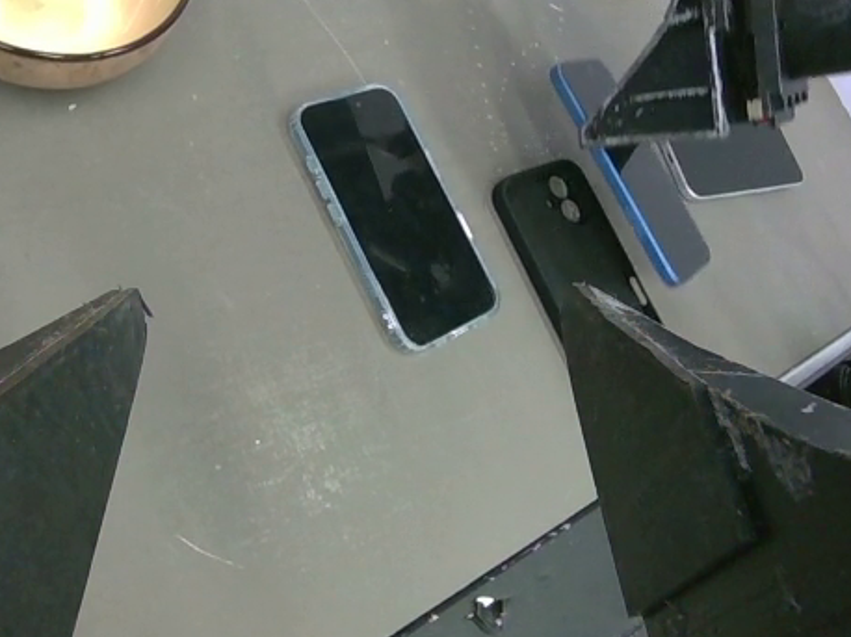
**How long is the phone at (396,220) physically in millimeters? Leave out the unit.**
148

